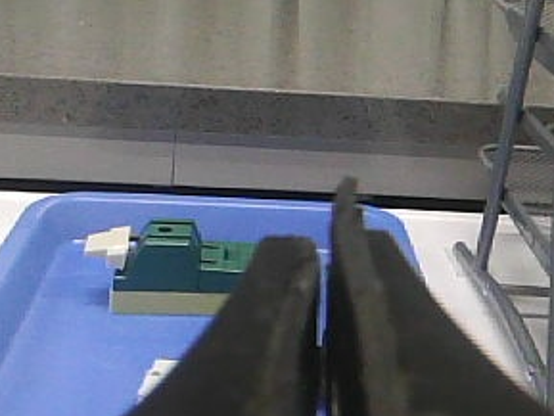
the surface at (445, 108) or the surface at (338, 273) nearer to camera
The surface at (338, 273) is in front.

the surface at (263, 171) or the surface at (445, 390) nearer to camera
The surface at (445, 390) is in front.

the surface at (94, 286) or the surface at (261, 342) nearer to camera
The surface at (261, 342) is in front.

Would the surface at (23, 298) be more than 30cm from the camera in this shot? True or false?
True

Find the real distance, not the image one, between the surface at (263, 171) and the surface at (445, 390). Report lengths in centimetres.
Somewhere around 68.8cm.

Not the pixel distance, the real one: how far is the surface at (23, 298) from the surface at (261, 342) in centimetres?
About 51.7cm apart.

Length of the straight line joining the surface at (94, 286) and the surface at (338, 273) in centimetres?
Approximately 52.5cm.

